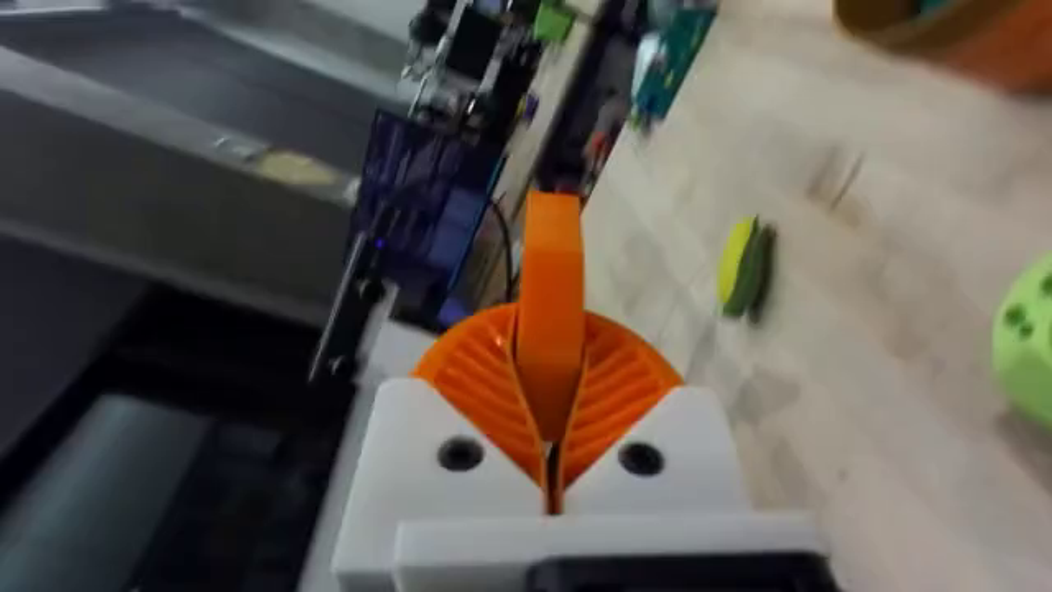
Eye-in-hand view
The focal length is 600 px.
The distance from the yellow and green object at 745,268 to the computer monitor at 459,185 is 54.5 inches.
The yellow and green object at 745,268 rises 1.2 inches from the table.
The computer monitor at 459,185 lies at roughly 69.5 inches from the camera.
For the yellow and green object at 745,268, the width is 1.6 inches.
